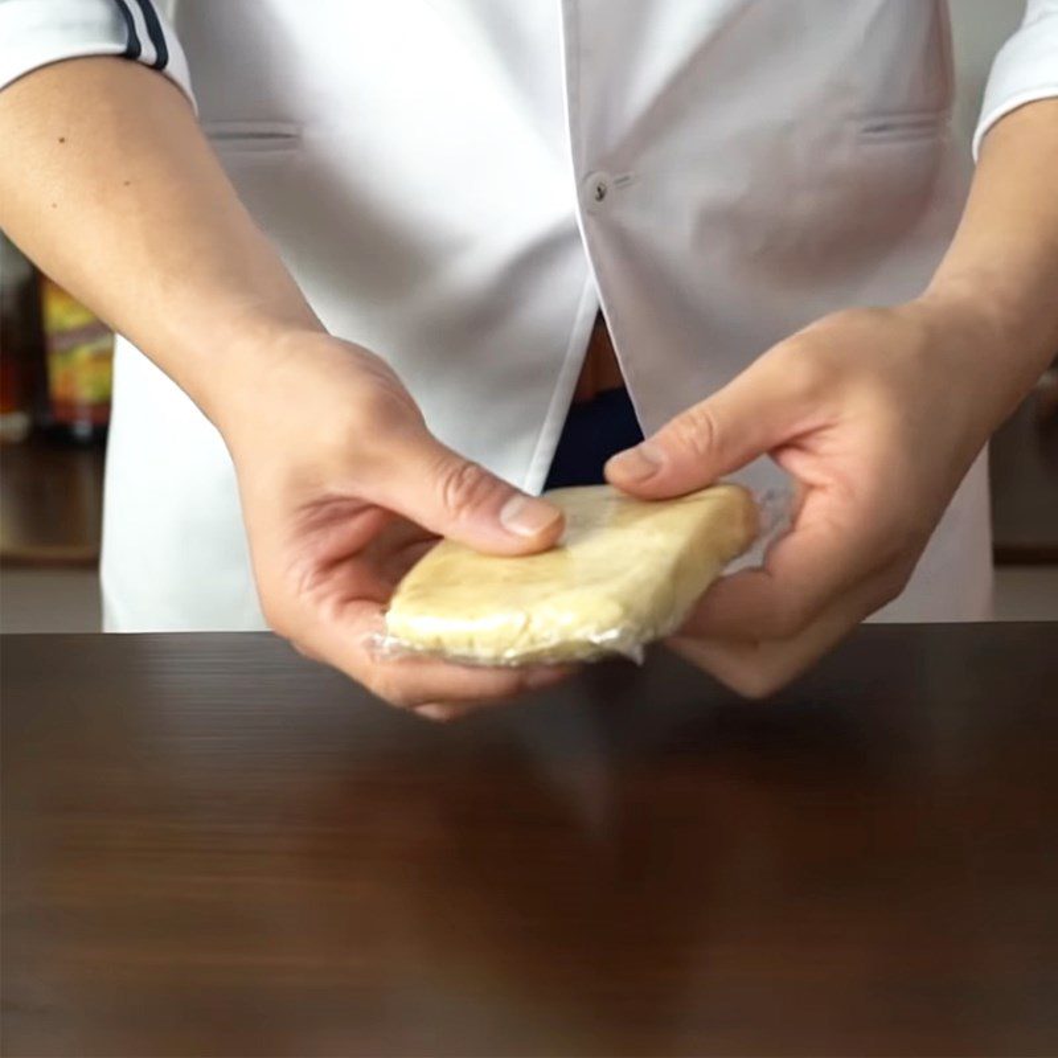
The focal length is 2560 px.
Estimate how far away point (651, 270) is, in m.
0.992
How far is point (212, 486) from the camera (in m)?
1.052
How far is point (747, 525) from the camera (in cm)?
81.1
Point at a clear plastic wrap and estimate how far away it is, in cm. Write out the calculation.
Location: (579, 579)
Opposite edges: (377, 647), (786, 516)
Size in the image = √((786 - 377)² + (647 - 516)²) = 429 px
True size ≈ 12.5 cm
Distance from the camera = focal length × true size / size in the image = 2560 × 12.5 / 429 = 74.6 cm
